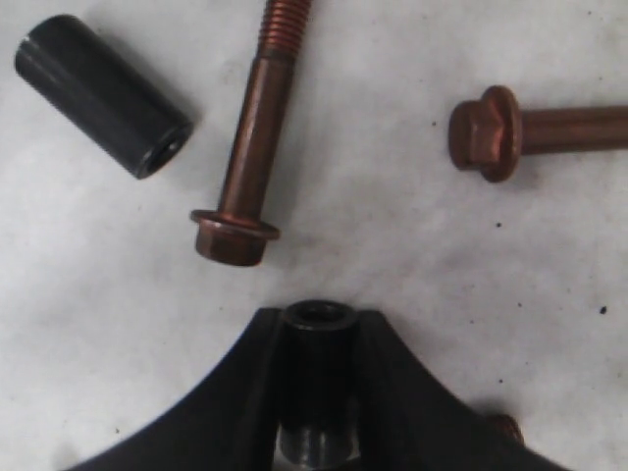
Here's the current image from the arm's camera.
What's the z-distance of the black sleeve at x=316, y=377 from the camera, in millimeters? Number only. 106
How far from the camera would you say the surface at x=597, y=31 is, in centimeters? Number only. 10.9
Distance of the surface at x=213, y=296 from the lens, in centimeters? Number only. 12.2
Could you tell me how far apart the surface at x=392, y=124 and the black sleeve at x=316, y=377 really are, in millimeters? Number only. 60
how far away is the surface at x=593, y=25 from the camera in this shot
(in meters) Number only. 0.109
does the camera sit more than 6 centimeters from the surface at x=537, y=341 Yes.
